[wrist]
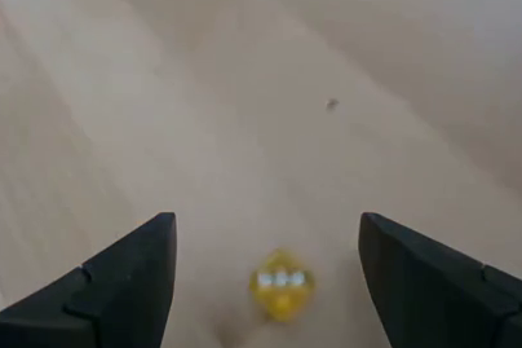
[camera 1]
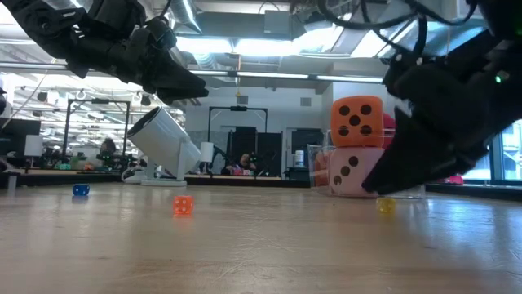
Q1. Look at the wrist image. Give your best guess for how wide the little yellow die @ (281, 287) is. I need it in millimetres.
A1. 17 mm

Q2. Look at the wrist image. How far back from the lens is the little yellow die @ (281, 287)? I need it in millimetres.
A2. 117 mm

